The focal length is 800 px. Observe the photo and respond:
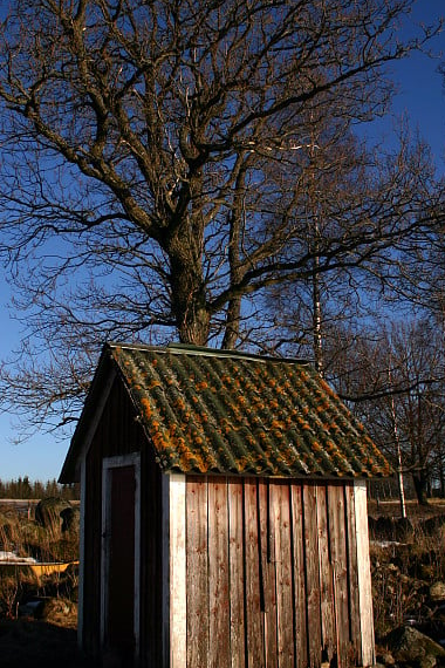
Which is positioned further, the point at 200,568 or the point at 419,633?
the point at 419,633

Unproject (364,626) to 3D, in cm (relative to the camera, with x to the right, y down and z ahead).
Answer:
(169, 347, 965)

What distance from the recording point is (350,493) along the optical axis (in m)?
9.81

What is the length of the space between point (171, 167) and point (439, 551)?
425 inches

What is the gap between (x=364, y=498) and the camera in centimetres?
980

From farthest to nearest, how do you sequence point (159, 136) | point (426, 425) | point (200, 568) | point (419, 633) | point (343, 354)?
1. point (426, 425)
2. point (343, 354)
3. point (159, 136)
4. point (419, 633)
5. point (200, 568)

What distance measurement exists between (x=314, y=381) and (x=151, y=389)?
9.09ft

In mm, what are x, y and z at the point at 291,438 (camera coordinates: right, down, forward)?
(806, 1234, 9500)

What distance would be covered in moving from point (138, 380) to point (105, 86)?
267 inches

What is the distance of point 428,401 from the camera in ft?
48.5

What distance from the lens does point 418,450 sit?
3307 cm

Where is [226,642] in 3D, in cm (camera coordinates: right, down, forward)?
(4, 321, 842)

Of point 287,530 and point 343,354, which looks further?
point 343,354

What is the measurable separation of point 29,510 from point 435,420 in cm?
1903

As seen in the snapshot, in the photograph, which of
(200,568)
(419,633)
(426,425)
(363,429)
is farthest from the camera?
(426,425)

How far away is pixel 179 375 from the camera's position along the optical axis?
9771 millimetres

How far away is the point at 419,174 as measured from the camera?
561 inches

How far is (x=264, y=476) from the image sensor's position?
872 centimetres

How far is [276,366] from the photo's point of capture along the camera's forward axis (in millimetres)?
11081

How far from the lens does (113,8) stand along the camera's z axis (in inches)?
557

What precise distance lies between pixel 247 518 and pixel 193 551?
79 centimetres

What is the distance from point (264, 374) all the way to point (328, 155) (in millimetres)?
6917

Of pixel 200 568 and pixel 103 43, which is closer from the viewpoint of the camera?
pixel 200 568
